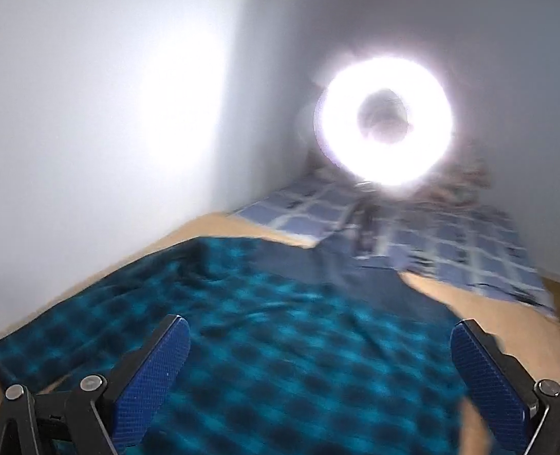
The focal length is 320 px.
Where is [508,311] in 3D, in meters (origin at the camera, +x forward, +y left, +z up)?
(0.574, -0.525, -0.204)

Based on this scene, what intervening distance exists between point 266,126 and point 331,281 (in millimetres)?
593

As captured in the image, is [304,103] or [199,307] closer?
[199,307]

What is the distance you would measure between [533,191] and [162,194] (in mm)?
1972

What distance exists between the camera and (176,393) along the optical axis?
0.379 metres

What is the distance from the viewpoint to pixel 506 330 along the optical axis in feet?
1.704

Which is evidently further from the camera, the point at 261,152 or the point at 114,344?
the point at 261,152

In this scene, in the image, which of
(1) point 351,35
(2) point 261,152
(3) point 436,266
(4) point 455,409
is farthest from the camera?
(1) point 351,35

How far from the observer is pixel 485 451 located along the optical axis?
29.5 cm

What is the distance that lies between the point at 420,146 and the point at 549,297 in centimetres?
56.2

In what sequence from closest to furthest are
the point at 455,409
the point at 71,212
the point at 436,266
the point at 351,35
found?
1. the point at 455,409
2. the point at 71,212
3. the point at 436,266
4. the point at 351,35

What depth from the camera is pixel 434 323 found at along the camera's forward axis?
53.3 cm

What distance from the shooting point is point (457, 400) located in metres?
0.373

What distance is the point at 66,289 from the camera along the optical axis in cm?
50.5

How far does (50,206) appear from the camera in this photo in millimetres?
438

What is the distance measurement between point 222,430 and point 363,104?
2.365 feet

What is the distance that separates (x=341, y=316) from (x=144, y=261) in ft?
1.306

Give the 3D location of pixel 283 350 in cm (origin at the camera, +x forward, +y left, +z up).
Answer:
(47.1, -0.2, -19.4)

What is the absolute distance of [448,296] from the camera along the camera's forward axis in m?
0.626

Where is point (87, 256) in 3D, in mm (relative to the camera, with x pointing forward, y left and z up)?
(541, 386, -60)

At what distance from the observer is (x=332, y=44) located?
1221mm

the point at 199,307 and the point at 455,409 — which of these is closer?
the point at 455,409

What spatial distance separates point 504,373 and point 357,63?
73.0 centimetres
